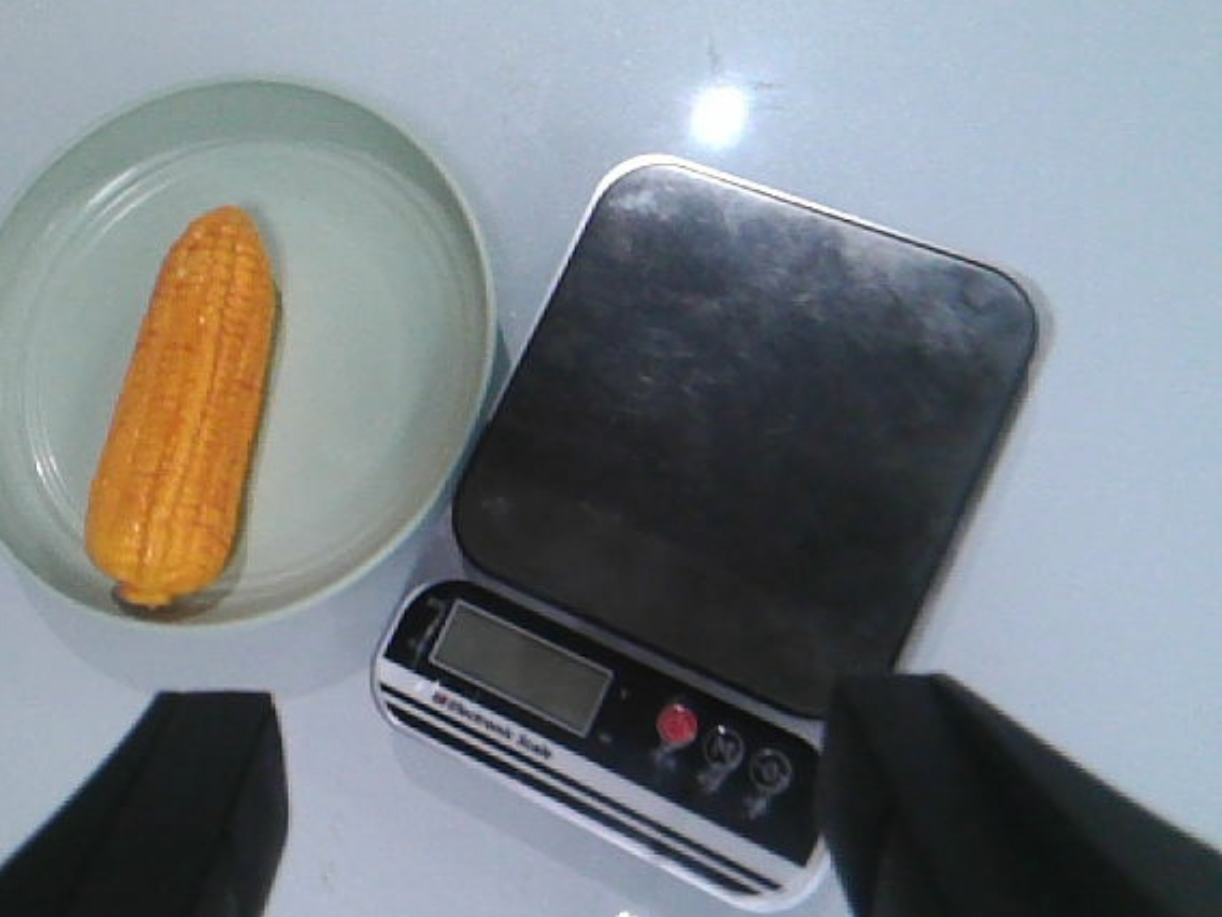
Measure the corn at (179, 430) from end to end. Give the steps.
True size ≈ 13.4 cm
Edge pixels: (144, 606), (225, 208)
Size in pixels = √((225 − 144)² + (606 − 208)²) = 406 px
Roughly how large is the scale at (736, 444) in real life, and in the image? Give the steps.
True size ≈ 19.6 cm
Edge pixels: (575, 822), (827, 211)
Size in pixels = √((827 − 575)² + (822 − 211)²) = 661 px
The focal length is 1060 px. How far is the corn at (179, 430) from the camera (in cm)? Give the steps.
Depth = focal length × true size ÷ size in pixels = 1060 × 13.4 ÷ 406 = 35.0 cm
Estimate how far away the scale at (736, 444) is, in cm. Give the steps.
Depth = focal length × true size ÷ size in pixels = 1060 × 19.6 ÷ 661 = 31.4 cm
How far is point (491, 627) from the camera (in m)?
0.326
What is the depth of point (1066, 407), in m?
0.333
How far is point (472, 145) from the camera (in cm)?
38.6
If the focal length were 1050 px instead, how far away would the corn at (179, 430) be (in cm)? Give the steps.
Depth = focal length × true size ÷ size in pixels = 1050 × 13.4 ÷ 406 = 34.7 cm
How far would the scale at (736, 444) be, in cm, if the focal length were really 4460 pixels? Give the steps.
Depth = focal length × true size ÷ size in pixels = 4460 × 19.6 ÷ 661 = 132.2 cm
